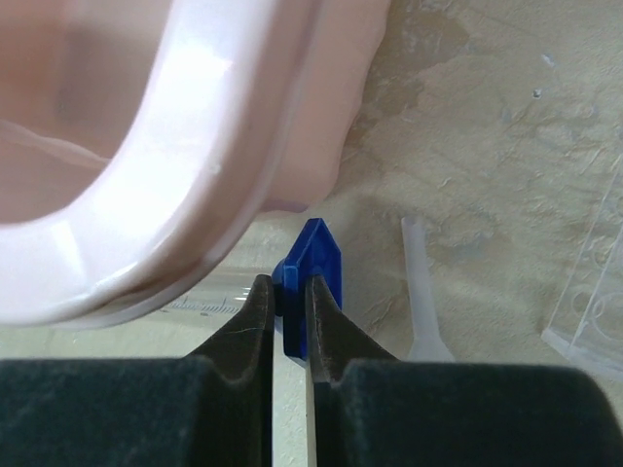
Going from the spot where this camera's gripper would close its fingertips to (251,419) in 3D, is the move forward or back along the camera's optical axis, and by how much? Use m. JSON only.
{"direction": "back", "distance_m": 0.098}

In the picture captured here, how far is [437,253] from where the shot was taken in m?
0.173

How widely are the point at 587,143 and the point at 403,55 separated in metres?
0.079

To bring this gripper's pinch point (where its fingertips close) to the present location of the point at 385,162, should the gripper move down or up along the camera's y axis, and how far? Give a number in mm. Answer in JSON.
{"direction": "up", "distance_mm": 47}

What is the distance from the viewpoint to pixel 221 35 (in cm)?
3.9

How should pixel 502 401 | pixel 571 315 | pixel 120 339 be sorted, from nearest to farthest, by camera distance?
pixel 502 401 < pixel 571 315 < pixel 120 339

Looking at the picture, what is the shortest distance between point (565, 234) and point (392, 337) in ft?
0.251

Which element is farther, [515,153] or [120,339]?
[120,339]

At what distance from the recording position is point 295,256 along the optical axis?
0.469 ft

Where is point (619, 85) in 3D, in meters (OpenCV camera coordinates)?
(0.113, -0.055, 0.159)

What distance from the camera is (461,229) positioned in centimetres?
17.1

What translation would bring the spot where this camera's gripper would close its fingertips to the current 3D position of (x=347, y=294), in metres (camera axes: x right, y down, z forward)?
(0.022, 0.008, 0.033)

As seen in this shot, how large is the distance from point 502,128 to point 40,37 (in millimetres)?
224

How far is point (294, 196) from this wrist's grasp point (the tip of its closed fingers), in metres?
0.034

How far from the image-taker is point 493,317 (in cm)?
16.7

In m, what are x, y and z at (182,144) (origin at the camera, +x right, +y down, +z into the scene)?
(-0.012, -0.008, 0.040)

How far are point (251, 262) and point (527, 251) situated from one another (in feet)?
0.375

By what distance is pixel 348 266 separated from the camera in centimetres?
18.2

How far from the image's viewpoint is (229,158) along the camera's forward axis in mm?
40

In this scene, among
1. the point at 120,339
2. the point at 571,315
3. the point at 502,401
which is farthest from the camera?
the point at 120,339

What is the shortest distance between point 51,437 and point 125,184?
23 mm

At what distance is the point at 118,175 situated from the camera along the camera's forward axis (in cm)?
4.2

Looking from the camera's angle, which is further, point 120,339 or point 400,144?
point 120,339

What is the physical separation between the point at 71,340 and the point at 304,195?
0.153m

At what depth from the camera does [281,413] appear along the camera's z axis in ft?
0.244

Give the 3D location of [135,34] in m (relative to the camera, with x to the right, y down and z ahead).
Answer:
(-0.088, -0.100, 0.208)
